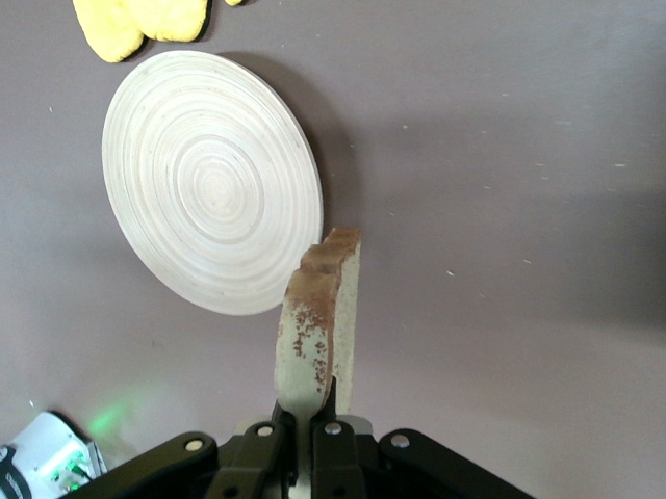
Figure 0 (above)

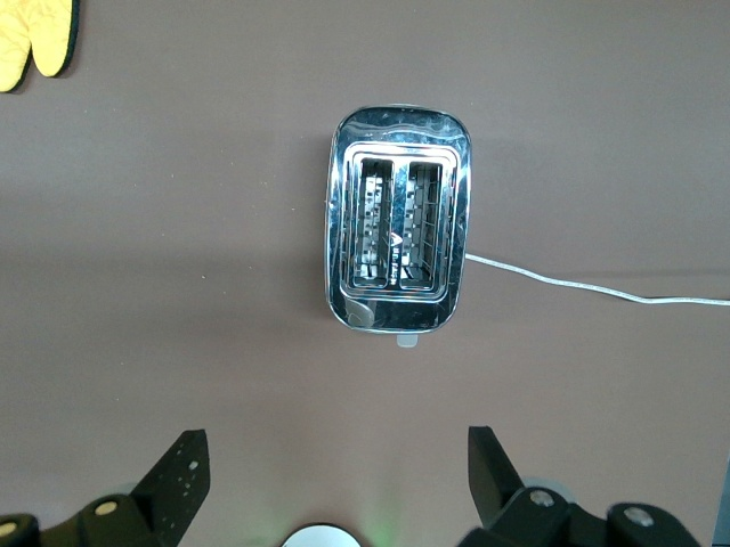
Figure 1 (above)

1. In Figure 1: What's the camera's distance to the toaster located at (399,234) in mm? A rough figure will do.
It's about 486mm away.
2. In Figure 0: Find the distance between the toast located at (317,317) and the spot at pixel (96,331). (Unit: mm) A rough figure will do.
The distance is about 739mm.
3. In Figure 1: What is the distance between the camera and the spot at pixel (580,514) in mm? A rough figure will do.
106mm from the camera.
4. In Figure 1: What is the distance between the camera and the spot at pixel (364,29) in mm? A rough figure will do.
It's about 611mm away.
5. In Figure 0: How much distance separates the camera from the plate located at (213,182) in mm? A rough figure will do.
Approximately 476mm.
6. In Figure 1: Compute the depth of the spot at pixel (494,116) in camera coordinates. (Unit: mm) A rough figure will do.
About 633mm.
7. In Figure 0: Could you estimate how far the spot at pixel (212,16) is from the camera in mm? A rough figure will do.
Roughly 419mm.
